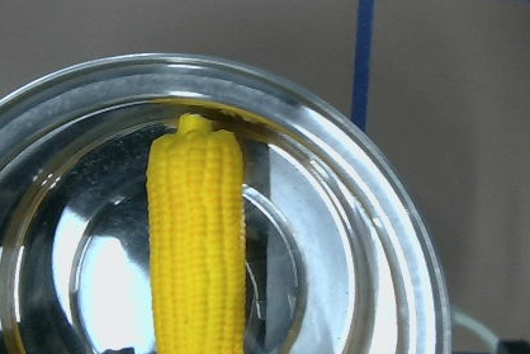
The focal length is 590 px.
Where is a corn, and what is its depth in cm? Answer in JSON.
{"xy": [197, 161], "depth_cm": 27.9}
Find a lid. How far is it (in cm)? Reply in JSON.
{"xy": [14, 277], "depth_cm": 31.0}
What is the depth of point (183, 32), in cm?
37.3
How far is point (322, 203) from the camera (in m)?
0.331
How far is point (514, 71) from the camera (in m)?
0.377
